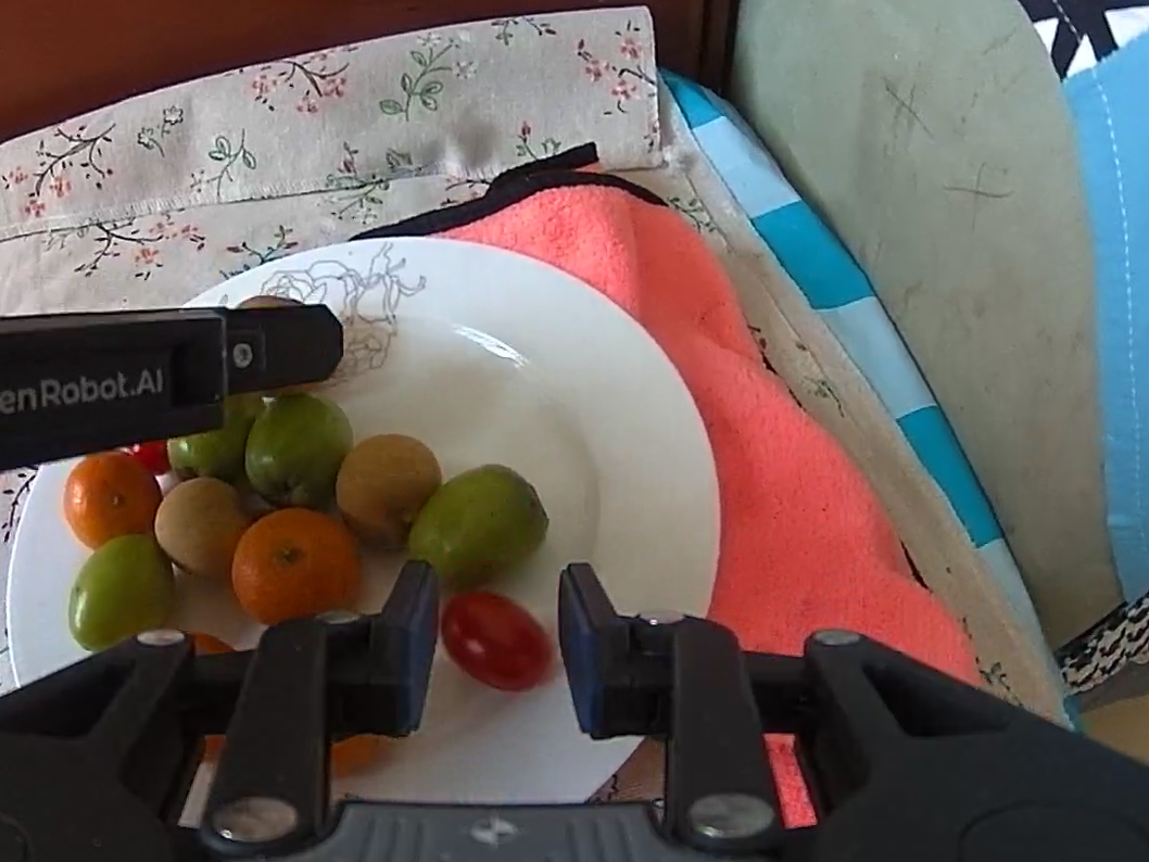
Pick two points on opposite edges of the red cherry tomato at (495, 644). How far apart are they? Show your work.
Real size ≈ 2.0 cm
Endpoints: (483, 685), (509, 599)
Apparent size = √((509 − 483)² + (685 − 599)²) = 90 px
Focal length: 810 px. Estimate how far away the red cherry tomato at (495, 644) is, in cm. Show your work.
Distance = focal length × real size ÷ apparent size = 810 × 2.0 ÷ 90 = 18.0 cm
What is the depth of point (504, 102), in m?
0.343
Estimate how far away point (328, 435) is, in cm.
21.0
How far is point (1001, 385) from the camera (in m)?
0.218
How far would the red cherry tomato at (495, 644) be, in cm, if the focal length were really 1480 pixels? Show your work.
Distance = focal length × real size ÷ apparent size = 1480 × 2.0 ÷ 90 = 32.9 cm
